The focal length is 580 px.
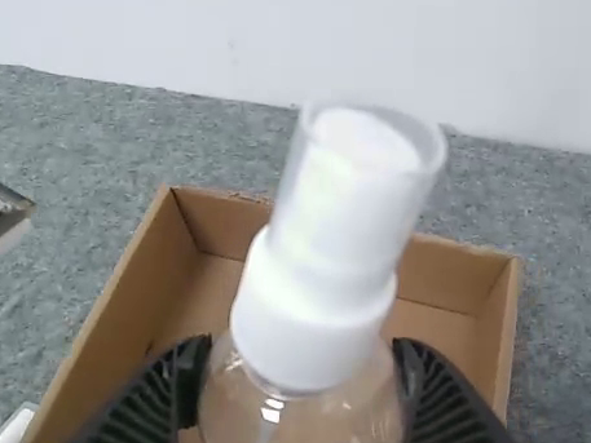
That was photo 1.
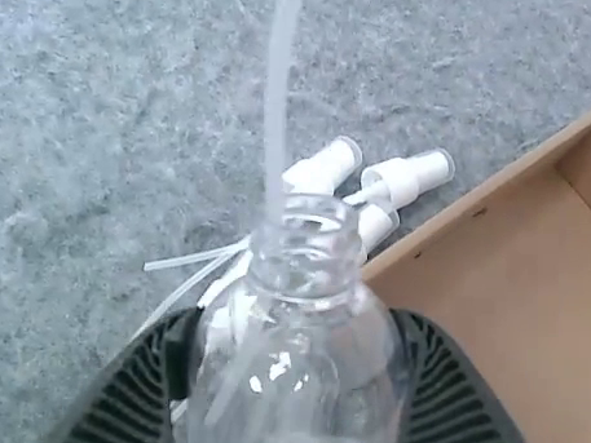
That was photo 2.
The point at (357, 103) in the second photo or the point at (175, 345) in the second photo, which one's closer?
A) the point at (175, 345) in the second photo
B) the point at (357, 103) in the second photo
A
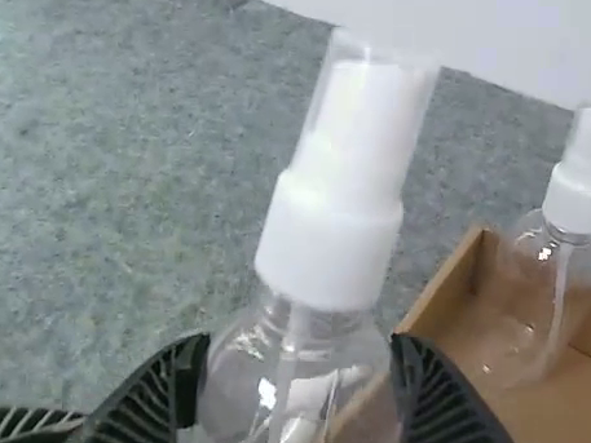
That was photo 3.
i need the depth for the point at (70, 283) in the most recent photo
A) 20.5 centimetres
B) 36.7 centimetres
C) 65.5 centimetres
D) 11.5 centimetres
B
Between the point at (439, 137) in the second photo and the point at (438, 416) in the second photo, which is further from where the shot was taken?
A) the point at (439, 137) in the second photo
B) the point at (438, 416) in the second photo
A
